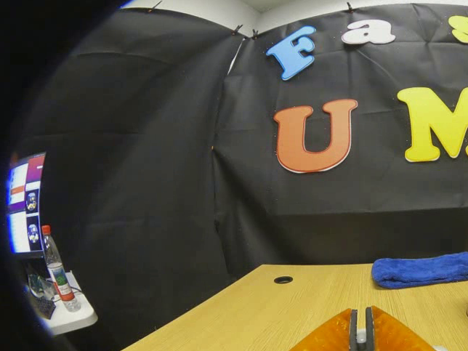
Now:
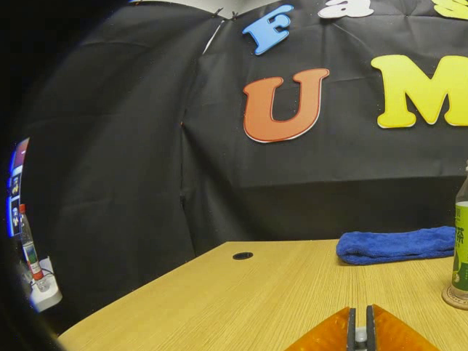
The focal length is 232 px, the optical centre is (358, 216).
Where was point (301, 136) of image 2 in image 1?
[335, 168]
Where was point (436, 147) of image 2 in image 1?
[458, 179]
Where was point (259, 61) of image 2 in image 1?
[286, 87]
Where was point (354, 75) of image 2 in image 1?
[382, 107]
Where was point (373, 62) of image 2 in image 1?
[399, 94]
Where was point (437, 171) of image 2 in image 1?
[459, 202]
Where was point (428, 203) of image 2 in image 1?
[452, 234]
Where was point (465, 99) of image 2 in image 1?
out of view
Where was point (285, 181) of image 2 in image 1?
[320, 210]
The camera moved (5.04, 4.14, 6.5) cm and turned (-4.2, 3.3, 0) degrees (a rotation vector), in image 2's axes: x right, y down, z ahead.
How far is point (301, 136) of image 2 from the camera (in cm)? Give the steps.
Same point in image 1: (335, 168)
Lens distortion: too large to triangulate
Estimated depth ≈ 62.8 cm
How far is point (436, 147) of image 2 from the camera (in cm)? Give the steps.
Same point in image 1: (458, 179)
Lens distortion: too large to triangulate
Estimated depth ≈ 58.4 cm
